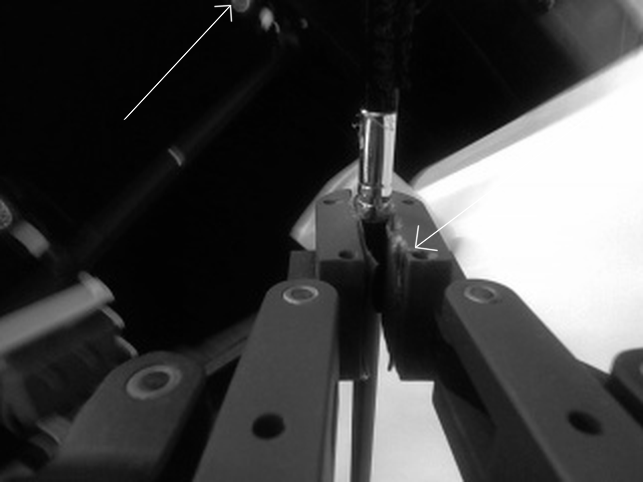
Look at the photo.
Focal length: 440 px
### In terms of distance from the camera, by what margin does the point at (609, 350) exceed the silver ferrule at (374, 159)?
3.8 in more distance.

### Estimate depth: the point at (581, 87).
Approximately 17.6 in.

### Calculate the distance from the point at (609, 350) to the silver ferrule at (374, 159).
It's about 6.5 in.

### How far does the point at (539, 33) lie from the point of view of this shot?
52.0 in from the camera.

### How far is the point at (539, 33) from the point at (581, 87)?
Just about 42.3 in.

